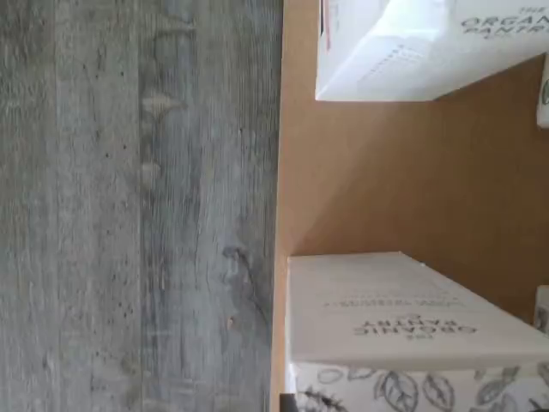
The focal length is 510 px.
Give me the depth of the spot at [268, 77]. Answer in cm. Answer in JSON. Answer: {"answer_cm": 35.9}
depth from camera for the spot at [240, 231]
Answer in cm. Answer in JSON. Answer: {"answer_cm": 36.6}
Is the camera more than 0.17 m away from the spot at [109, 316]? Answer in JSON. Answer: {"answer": true}
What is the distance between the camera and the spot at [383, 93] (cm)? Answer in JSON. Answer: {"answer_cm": 26.0}
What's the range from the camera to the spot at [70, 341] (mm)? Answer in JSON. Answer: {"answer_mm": 363}
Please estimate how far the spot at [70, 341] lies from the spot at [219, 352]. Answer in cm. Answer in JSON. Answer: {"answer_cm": 10.3}
